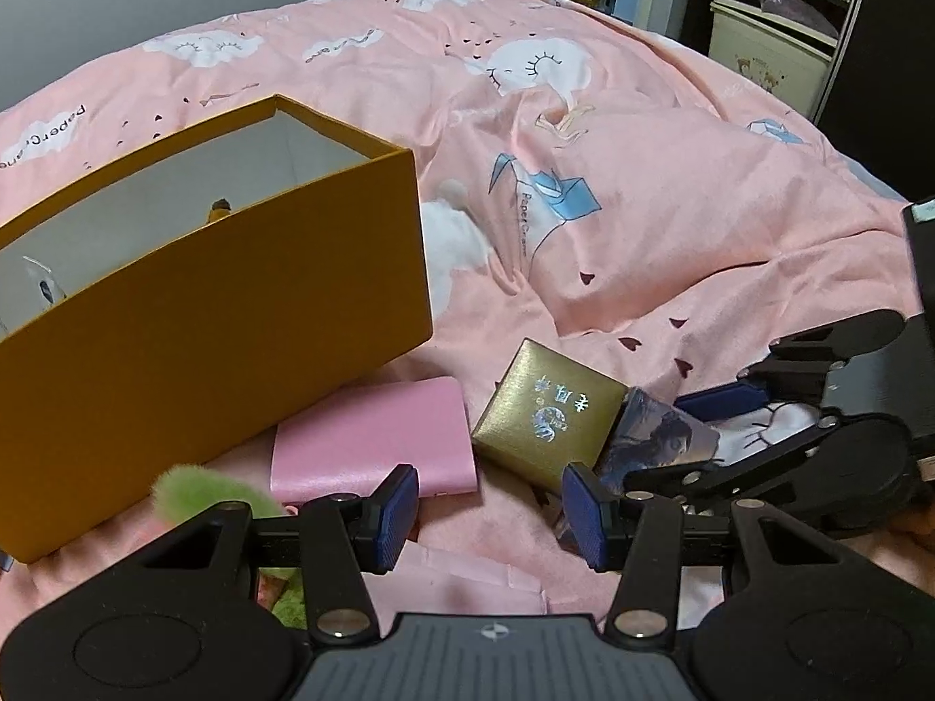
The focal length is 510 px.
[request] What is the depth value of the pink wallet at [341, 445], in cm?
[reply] Looks like 24.9 centimetres.
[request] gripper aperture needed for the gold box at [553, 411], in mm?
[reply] It measures about 58 millimetres.
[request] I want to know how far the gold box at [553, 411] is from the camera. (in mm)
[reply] The camera is 239 millimetres from the gold box at [553, 411].
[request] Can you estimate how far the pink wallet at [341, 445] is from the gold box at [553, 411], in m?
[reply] I'd say 0.108 metres.
